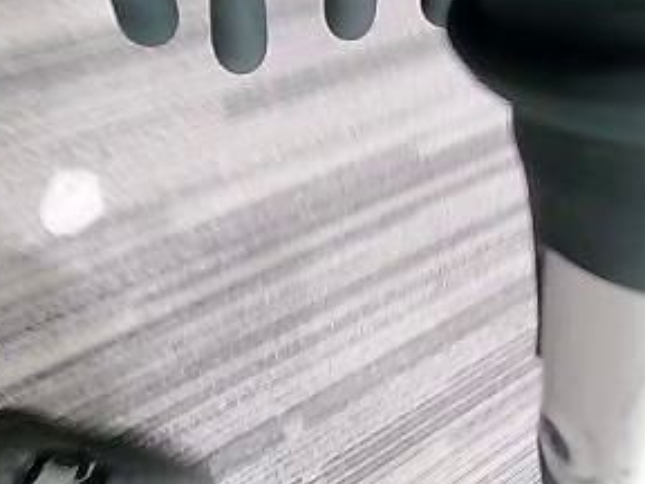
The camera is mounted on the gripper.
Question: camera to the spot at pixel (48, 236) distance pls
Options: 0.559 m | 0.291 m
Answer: 0.559 m

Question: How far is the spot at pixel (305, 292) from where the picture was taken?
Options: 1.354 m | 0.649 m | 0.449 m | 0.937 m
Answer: 0.649 m

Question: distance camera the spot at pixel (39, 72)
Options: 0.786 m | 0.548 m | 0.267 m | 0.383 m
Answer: 0.548 m

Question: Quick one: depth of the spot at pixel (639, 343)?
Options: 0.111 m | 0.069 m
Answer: 0.069 m

